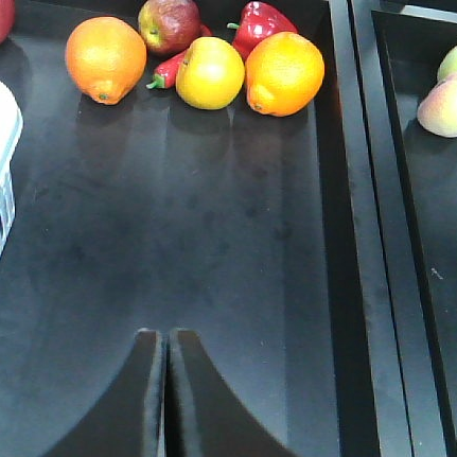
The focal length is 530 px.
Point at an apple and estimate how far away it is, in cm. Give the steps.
Location: (169, 21)
Edges: (139, 28), (199, 28)
Size in pixels = 199 - 139 = 60 px
True size ~ 7.5 cm
Depth = focal length * true size / size in pixels = 530 * 7.5 / 60 = 66.2 cm
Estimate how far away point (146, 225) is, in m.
0.55
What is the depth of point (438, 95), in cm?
63.7
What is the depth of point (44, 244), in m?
0.53
